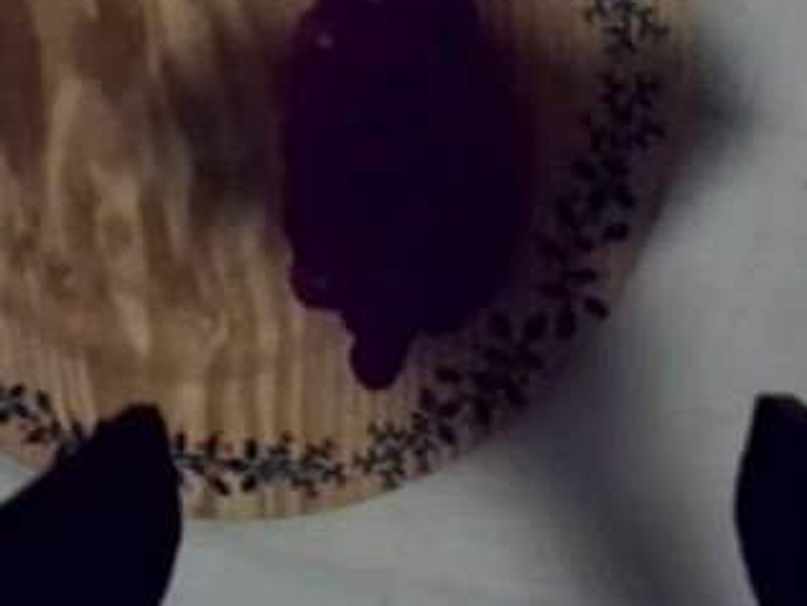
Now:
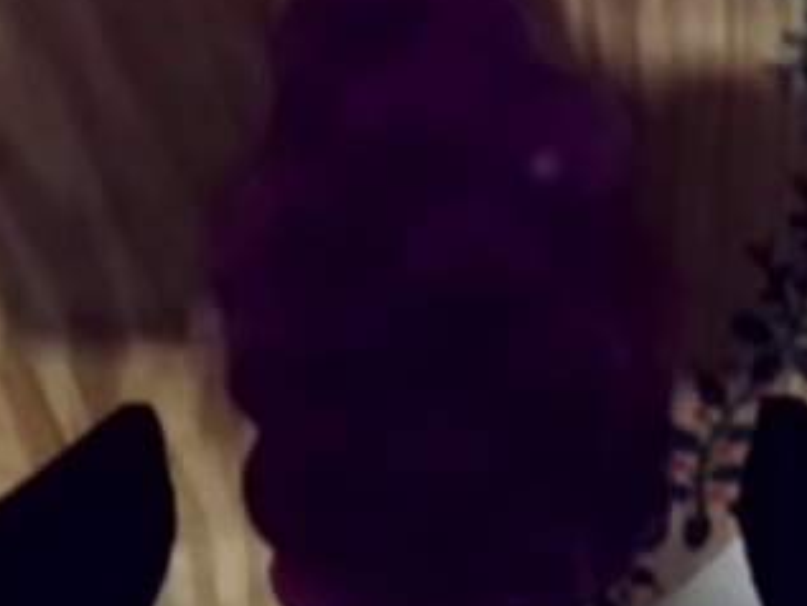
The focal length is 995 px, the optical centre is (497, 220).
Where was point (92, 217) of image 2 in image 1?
[216, 104]
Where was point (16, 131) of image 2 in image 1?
[179, 51]
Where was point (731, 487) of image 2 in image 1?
[586, 288]
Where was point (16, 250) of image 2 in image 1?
[167, 124]
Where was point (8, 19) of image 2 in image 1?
out of view
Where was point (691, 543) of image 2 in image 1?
[563, 333]
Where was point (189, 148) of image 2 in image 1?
[276, 63]
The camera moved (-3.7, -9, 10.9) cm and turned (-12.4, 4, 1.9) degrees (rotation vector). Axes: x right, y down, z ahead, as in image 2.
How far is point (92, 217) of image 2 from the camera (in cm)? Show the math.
Same point in image 1: (216, 104)
Lens distortion: too large to triangulate
Depth ≈ 15.5 cm
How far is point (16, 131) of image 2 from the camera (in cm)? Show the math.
Same point in image 1: (179, 51)
Lens distortion: too large to triangulate
Depth ≈ 14.7 cm
